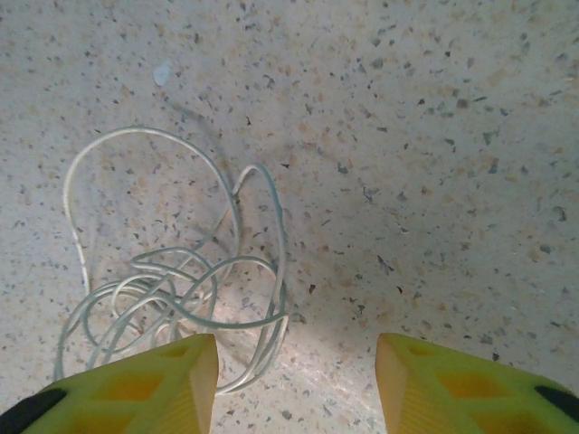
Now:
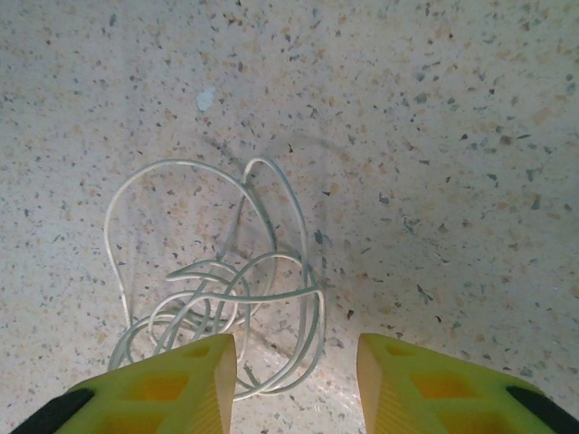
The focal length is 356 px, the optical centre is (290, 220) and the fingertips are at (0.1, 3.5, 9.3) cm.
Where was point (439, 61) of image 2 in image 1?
[394, 24]
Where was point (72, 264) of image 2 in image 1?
[33, 250]
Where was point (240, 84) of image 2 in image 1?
[196, 56]
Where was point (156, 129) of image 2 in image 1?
[114, 106]
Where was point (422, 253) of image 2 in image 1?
[381, 223]
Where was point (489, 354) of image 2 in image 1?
[450, 323]
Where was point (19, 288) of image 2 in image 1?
out of view
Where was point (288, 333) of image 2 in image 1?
[251, 311]
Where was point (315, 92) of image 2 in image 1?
[271, 62]
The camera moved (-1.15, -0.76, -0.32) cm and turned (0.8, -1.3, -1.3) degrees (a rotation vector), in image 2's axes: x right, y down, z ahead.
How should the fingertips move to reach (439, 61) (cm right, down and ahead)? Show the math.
Same point in image 1: (394, 24)
Lens distortion: small
Without the rotation = (394, 24) rotated by (-0.8, 1.3, 1.3) degrees = (406, 32)
Parallax in x = 406 - 439 = -33 px
Pixels from centre = 406 - 290 = 116 px
Depth = (focal length × move right - pixels from centre × move ahead) / parallax = (356 × (-1.15) - 116 × (-0.32)) / (-33) = (-409.4 - (-37.12)) / (-33) = -372.28 / (-33) = 11.3 cm
Right of the camera = (x - centre x) × depth / focal length = (439 - 290) × 11.3 / 356 = 4.7 cm
Down from the camera = (y - centre y) × depth / focal length = (61 - 220) × 11.3 / 356 = -5.0 cm
From the fingertips = (right, down, depth) - fingertips = (4.7, -5.0, 11.3) - (0.1, 3.5, 9.3) = (4.6, -8.5, 2.0) cm
Would the fingertips close on that exact spot? no
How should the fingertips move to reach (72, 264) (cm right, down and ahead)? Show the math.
Same point in image 1: (33, 250)
Lens distortion: small
Without the rotation = (33, 250) rotated by (-0.8, 1.3, 1.3) degrees = (44, 249)
Parallax in x = 44 - 72 = -28 px
Pixels from centre = 44 - 290 = -246 px
Depth = (focal length × move right - pixels from centre × move ahead) / parallax = (356 × (-1.15) - (-246) × (-0.32)) / (-28) = (-409.4 - 78.72) / (-28) = -488.12 / (-28) = 17.4 cm
Right of the camera ≈ -10.8 cm
Down from the camera ≈ 2.2 cm
From the fingertips = (right, down, depth) - fingertips = (-10.8, 2.2, 17.4) - (0.1, 3.5, 9.3) = (-10.9, -1.3, 8.1) cm
Would the fingertips close on that exact spot? no
